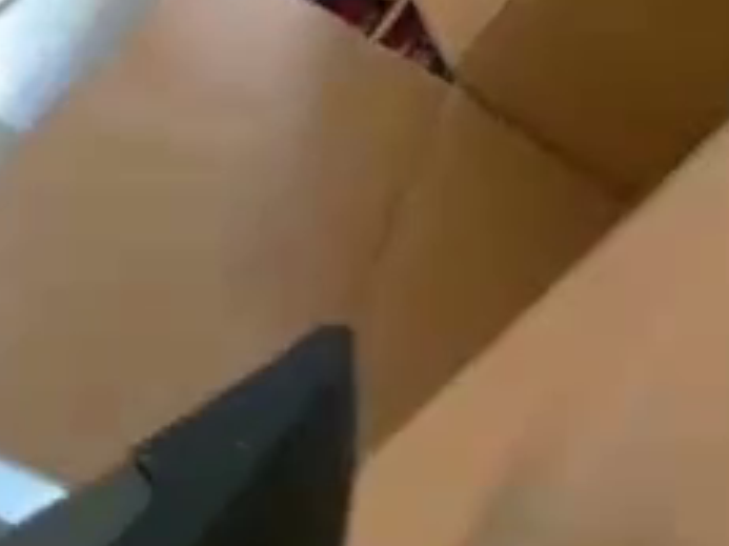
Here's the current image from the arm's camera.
Out of the spot at (48, 11) and the spot at (64, 519), which one is the farther away? spot at (48, 11)
distance from camera to the spot at (250, 481)? (in cm) Number only. 7.3
What is the distance between the camera and the spot at (310, 478)? (in cm) Number only. 8.6
Find the real distance, not the image one, between the spot at (48, 11) and the spot at (250, 481). (in cm) Number only. 434.7
How much distance lies between the spot at (64, 519) and the spot at (310, 478), point to point? (in cm) Number only. 2.3
